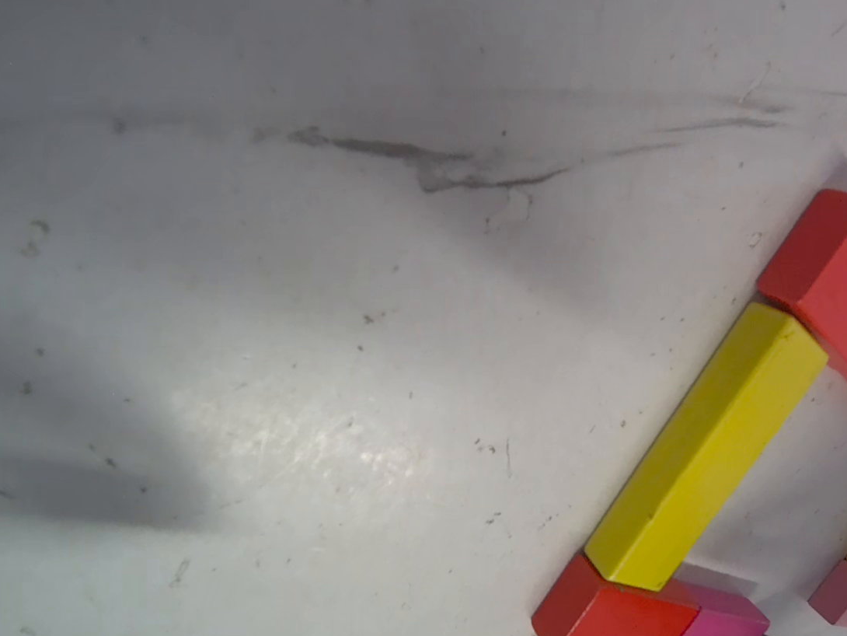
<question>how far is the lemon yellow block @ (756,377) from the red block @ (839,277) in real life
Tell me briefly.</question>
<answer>Around 3.3 cm, point to point.</answer>
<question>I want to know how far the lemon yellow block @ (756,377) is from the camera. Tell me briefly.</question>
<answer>Maybe 14.7 cm.</answer>
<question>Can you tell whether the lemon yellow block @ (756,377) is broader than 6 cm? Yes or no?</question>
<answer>no</answer>
